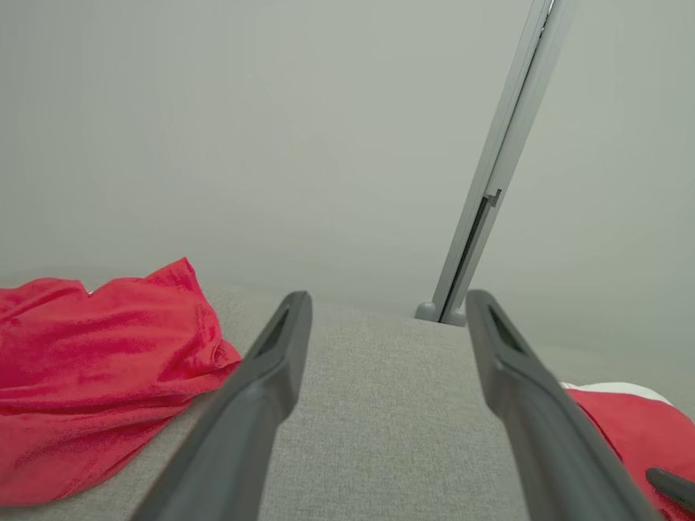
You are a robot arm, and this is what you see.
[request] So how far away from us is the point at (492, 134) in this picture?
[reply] The z-distance from the camera to the point at (492, 134) is 66.1 cm.
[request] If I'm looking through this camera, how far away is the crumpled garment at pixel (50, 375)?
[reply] The camera is separated from the crumpled garment at pixel (50, 375) by 25.1 cm.
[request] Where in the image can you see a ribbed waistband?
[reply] I can't find the ribbed waistband in this picture.
